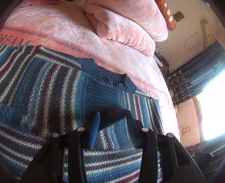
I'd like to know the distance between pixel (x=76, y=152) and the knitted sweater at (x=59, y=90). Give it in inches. Just about 4.2 in.
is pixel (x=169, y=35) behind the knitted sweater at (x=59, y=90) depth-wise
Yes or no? Yes.
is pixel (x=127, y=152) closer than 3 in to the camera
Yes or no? No.
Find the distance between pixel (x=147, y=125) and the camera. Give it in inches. Its depth is about 9.3 in.
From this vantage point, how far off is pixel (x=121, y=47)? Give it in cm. About 40.3 cm from the camera.
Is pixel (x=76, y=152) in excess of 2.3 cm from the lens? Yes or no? Yes.
